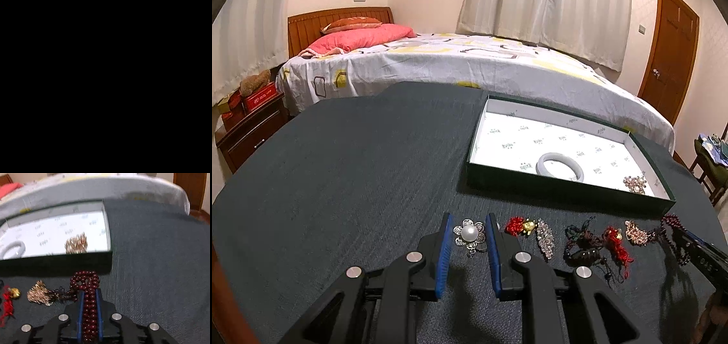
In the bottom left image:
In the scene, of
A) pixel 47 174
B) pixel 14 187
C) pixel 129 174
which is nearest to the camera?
pixel 129 174

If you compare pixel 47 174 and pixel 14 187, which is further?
pixel 47 174

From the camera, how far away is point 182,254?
19.1 cm

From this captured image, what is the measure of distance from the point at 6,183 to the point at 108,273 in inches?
97.53

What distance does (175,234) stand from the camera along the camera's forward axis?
236 mm

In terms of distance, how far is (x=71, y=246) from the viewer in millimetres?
197

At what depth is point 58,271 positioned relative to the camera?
0.562 feet

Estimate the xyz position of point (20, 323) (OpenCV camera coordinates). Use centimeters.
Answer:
(-10.5, 8.2, 11.1)

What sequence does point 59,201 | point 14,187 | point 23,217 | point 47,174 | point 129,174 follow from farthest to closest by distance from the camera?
point 47,174
point 14,187
point 129,174
point 59,201
point 23,217

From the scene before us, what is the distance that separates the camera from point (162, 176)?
4.949 ft

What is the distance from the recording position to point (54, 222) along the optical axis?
0.289 metres

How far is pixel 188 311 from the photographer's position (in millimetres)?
119

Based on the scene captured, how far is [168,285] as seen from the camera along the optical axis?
150mm

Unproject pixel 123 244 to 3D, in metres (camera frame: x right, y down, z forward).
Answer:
(0.034, -0.024, 0.212)

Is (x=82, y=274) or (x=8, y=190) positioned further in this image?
(x=8, y=190)

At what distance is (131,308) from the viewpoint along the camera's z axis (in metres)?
0.131

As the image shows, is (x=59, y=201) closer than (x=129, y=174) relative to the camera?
Yes

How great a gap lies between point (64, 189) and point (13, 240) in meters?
0.352

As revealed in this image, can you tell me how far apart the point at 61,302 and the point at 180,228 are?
0.299m

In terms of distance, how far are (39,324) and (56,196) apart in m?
0.544

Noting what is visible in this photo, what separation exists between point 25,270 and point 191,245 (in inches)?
12.54

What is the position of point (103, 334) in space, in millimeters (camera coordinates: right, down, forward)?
(0, 44, 61)

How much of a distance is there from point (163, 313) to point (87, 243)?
0.165m
